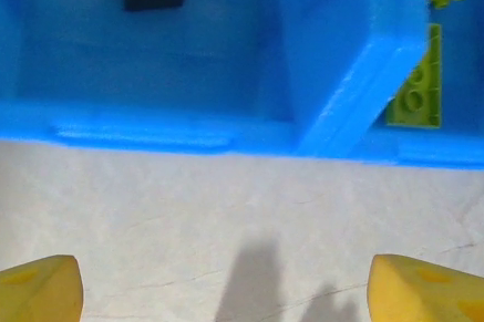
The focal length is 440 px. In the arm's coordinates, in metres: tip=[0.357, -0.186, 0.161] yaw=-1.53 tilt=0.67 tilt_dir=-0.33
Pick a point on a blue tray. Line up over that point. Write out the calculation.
Blue tray: at (149, 126)
Spot straight below the gripper: (147, 227)
Gap right in the picture ≈ -0.007 m
Gap up in the picture ≈ 0.044 m
Picture right, in the arm's axes = (cos(yaw), sin(yaw)) = (cos(-1.53), sin(-1.53)) = (0.041, -0.999)
Picture up, in the arm's axes = (-sin(yaw), cos(yaw)) = (0.999, 0.041)
Move = gap right × picture right + gap up × picture up = -0.007 × (0.041, -0.999) + 0.044 × (0.999, 0.041) = (0.044, 0.009) m
Target = tip + move = (0.357, -0.186) + (0.044, 0.009) = (0.401, -0.177) m
Length of the move = √(0.044² + 0.009²) = 0.045 m
Lined up before the move (within 0.02 m)? 0.045 ≥ 0.02, so no
